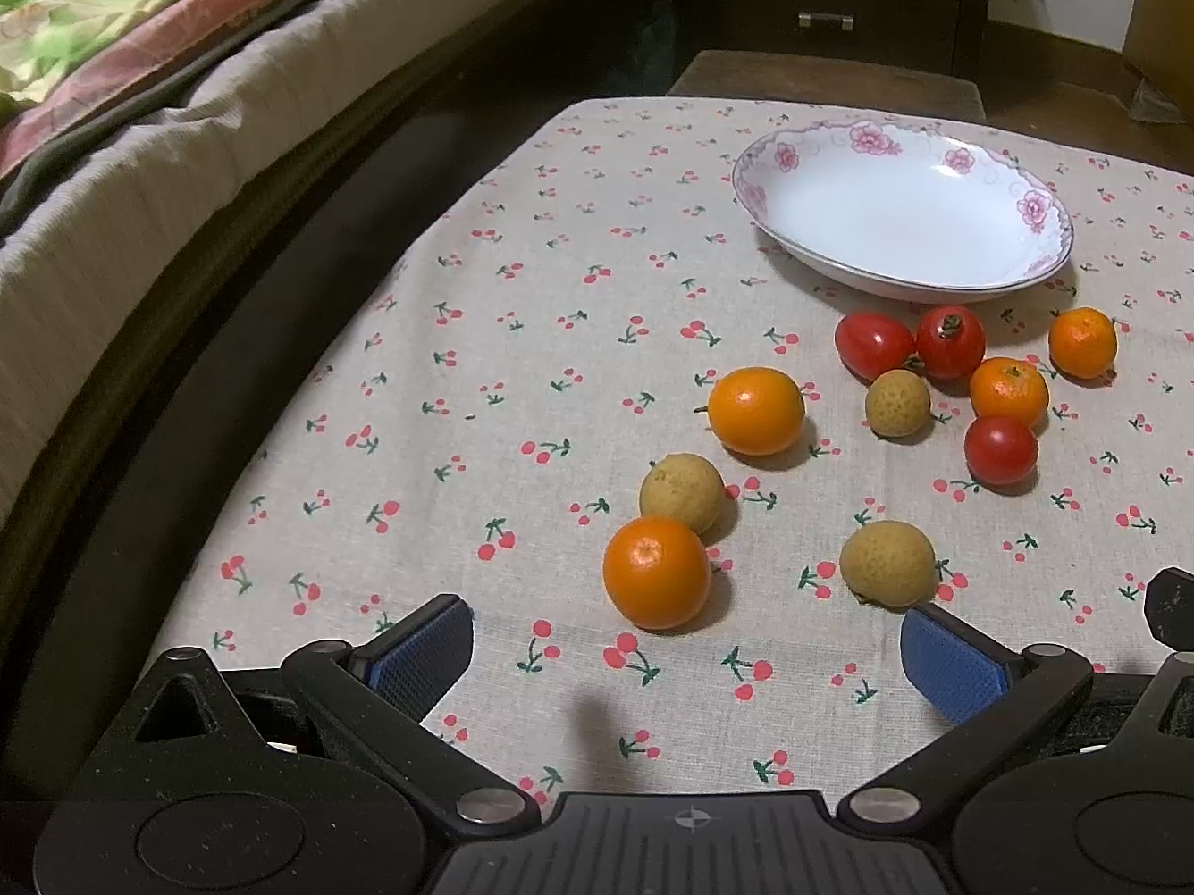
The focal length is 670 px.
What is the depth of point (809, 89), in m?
0.512
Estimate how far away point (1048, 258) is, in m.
0.291
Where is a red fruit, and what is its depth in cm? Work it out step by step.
Position in the image: (874, 344)
Endpoints: (840, 357), (904, 325)
Size in the image = sqrt((904 - 840)^2 + (357 - 325)^2) = 72 px
Actual size ≈ 3.0 cm
Depth = focal length * actual size / size in the image = 670 * 3.0 / 72 = 27.9 cm
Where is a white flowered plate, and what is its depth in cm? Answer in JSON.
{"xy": [919, 215], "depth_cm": 35.0}
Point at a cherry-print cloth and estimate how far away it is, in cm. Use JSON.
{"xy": [467, 445], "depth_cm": 25.9}
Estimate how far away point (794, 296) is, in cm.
31.1
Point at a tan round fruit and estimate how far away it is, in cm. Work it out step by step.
Position in the image: (889, 562)
Endpoints: (839, 564), (936, 564)
Size in the image = 936 - 839 = 97 px
Actual size ≈ 3.1 cm
Depth = focal length * actual size / size in the image = 670 * 3.1 / 97 = 21.4 cm
